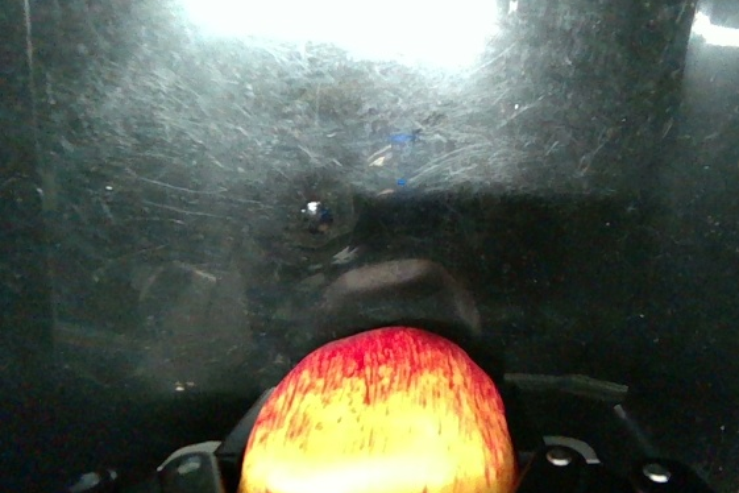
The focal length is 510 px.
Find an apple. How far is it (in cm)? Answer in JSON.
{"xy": [382, 433], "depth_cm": 10.1}
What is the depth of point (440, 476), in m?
0.096
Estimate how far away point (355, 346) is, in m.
0.131
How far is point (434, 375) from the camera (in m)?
0.116
